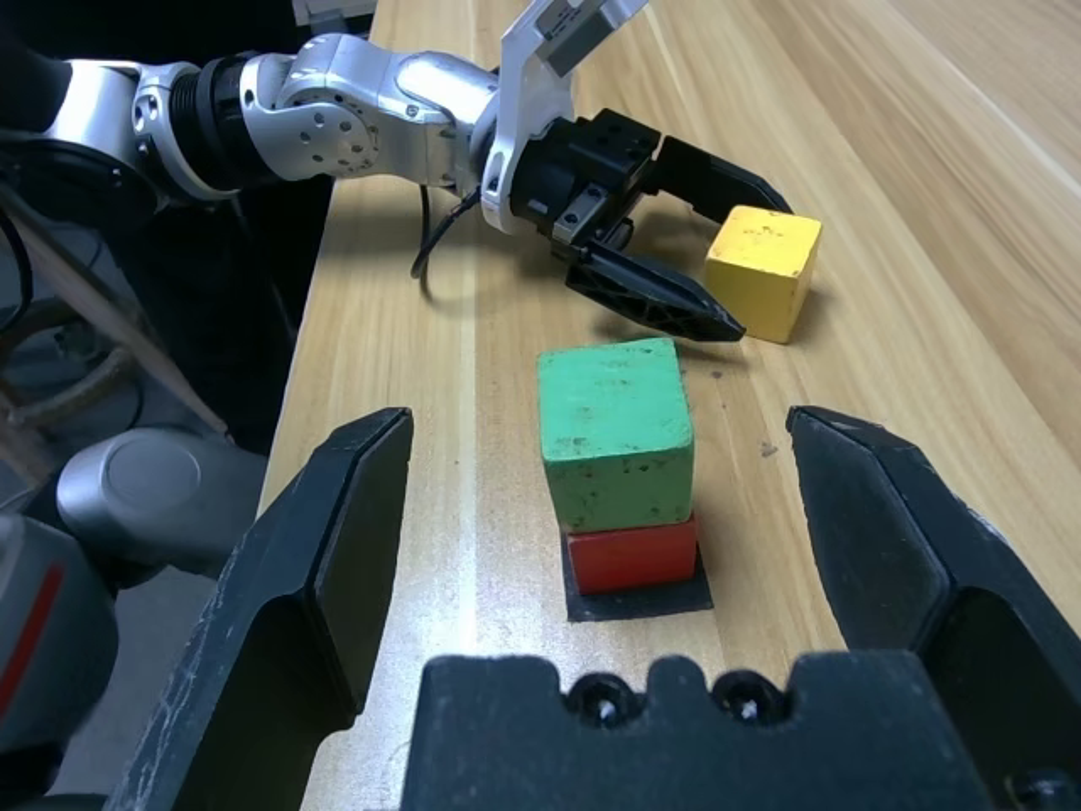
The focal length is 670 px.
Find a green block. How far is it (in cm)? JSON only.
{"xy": [617, 431], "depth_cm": 17.2}
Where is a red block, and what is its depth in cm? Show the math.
Position in the image: (620, 558)
Edge pixels: (572, 565), (694, 547)
Size in the image = √((694 - 572)² + (565 - 547)²) = 123 px
Actual size ≈ 3.9 cm
Distance = focal length · actual size / size in the image = 670 · 3.9 / 123 = 21.2 cm
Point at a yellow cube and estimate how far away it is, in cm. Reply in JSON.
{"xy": [760, 262], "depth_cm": 26.8}
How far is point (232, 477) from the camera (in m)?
0.481
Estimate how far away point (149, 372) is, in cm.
136.4
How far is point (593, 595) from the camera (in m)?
0.227
